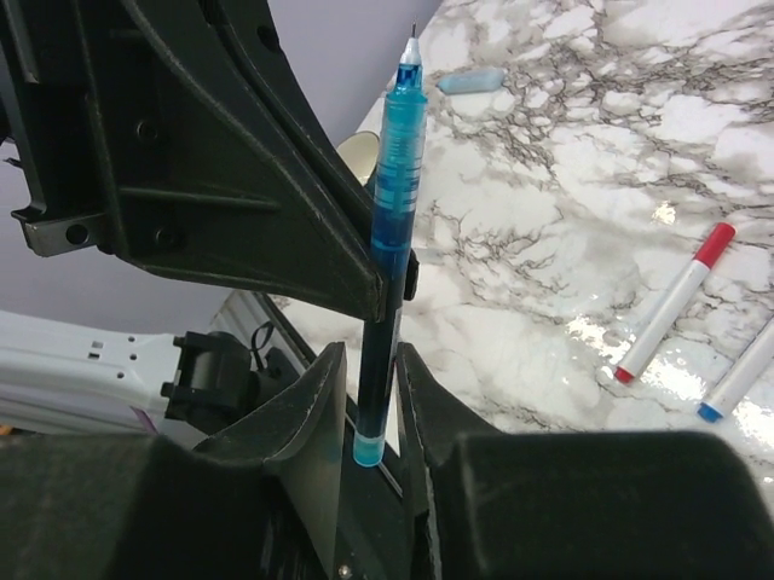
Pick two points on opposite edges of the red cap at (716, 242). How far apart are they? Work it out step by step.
Real size ≈ 2.9 cm
Edge pixels: (703, 262), (728, 225)
Size in pixels = √((728 − 703)² + (262 − 225)²) = 45 px
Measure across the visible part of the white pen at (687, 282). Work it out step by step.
Real size ≈ 12.5 cm
Edge pixels: (620, 381), (728, 223)
Size in pixels = √((728 − 620)² + (381 − 223)²) = 191 px
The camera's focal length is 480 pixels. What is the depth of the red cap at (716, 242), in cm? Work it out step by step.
Depth = focal length × real size ÷ size in pixels = 480 × 2.9 ÷ 45 = 30.9 cm
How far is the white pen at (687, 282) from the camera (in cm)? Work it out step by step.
Depth = focal length × real size ÷ size in pixels = 480 × 12.5 ÷ 191 = 31.4 cm
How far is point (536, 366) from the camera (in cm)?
36.5
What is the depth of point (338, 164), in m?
0.12
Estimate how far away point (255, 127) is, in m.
0.11
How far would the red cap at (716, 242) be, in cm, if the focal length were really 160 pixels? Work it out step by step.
Depth = focal length × real size ÷ size in pixels = 160 × 2.9 ÷ 45 = 10.3 cm
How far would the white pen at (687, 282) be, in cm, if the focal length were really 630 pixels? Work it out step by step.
Depth = focal length × real size ÷ size in pixels = 630 × 12.5 ÷ 191 = 41.2 cm
